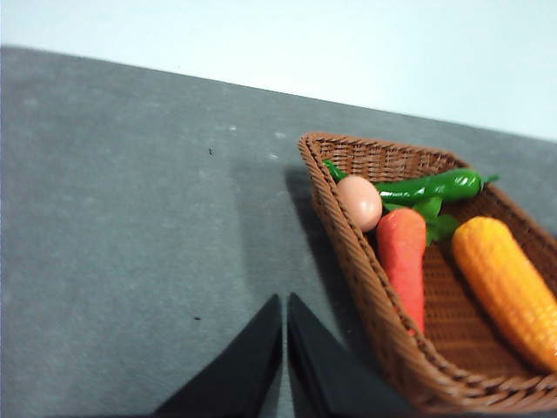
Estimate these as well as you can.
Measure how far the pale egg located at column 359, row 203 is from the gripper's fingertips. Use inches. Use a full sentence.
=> The gap from the gripper tips to the pale egg located at column 359, row 203 is around 9 in.
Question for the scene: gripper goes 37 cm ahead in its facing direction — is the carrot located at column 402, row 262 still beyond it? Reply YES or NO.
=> NO
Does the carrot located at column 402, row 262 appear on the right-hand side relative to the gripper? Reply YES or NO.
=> YES
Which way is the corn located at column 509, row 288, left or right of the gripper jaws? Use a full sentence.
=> From the hand's current position, the corn located at column 509, row 288 is to the right.
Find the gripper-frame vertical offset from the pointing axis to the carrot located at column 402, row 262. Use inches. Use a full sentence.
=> The up/down offset of the carrot located at column 402, row 262 from the tool axis, in the tool frame, is 3 in down.
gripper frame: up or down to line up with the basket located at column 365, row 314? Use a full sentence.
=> In the gripper frame, pointing straight at the basket located at column 365, row 314 requires the gripper to move down.
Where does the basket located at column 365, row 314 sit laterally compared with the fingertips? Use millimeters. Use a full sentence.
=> Relative to the jaws, the side-to-side position of the basket located at column 365, row 314 is 53 mm right.
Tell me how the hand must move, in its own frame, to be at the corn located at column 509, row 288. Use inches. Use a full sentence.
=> The fingertips will meet the corn located at column 509, row 288 after a gripper-frame move of 6 in right, 3 in down and 6 in forward.
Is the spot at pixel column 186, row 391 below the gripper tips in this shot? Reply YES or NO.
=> YES.
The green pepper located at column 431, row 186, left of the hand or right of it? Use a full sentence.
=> With the gripper as reference, the green pepper located at column 431, row 186 sits to the right.
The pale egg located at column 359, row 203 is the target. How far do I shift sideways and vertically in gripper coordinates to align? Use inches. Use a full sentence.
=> The sideways and vertical offset from the gripper's axis to the pale egg located at column 359, row 203 is 3 in right and 2 in down.
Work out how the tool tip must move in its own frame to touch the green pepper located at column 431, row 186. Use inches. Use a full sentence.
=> In the end effector's own frame, reaching the green pepper located at column 431, row 186 takes a move of 6 in right, 2 in down and 11 in forward.
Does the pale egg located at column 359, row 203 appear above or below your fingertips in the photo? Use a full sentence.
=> In the photo, the pale egg located at column 359, row 203 is above the fingertips.
